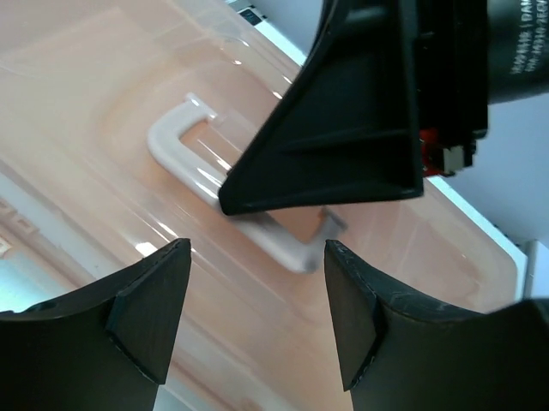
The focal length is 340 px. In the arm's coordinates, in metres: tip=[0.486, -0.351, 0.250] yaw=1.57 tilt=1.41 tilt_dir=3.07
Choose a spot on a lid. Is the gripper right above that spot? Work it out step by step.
Lid: pixel (92, 199)
Going straight down, the gripper lands at: (205, 295)
Offset right in the picture ~ -0.082 m
Offset up in the picture ~ 0.053 m
Picture right, in the arm's axes = (cos(yaw), sin(yaw)) = (cos(1.57), sin(1.57)) = (0.001, 1.000)
Picture up, in the arm's axes = (-sin(yaw), cos(yaw)) = (-1.000, 0.001)
Move = offset right * picture right + offset up * picture up = -0.082 * (0.001, 1.000) + 0.053 * (-1.000, 0.001) = (-0.053, -0.082) m
Goal = tip + move = (0.486, -0.351) + (-0.053, -0.082) = (0.433, -0.433) m
Length of the move = sqrt((-0.053)**2 + (-0.082)**2) = 0.098 m
Lined up (within 0.02 m)? 0.098 >= 0.02, so no
